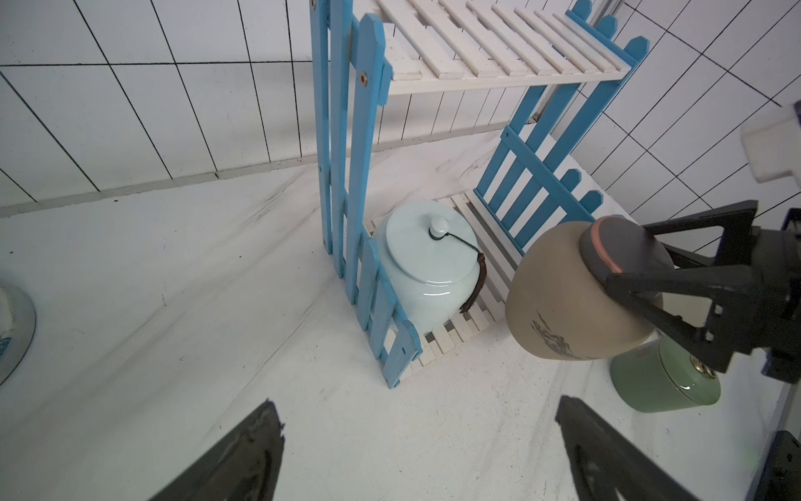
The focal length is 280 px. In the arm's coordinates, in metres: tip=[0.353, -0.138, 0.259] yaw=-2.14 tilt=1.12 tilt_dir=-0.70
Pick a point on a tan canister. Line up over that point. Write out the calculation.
Tan canister: at (576, 312)
Spot straight below the gripper: (350, 449)
Error right in the image ≈ 0.155 m
Error up in the image ≈ 0.082 m
Image right, in the arm's axes = (cos(yaw), sin(yaw)) = (cos(-2.14), sin(-2.14)) = (-0.539, -0.842)
Image up, in the arm's axes = (-sin(yaw), cos(yaw)) = (0.842, -0.539)
Move = error right * image right + error up * image up = 0.155 * (-0.539, -0.842) + 0.082 * (0.842, -0.539) = (-0.015, -0.175) m
New position = tip + move = (0.353, -0.138) + (-0.015, -0.175) = (0.338, -0.313) m
Length of the move = sqrt((-0.015)^2 + (-0.175)^2) = 0.176 m
Lined up already (within 0.02 m)? 0.176 >= 0.02, so no
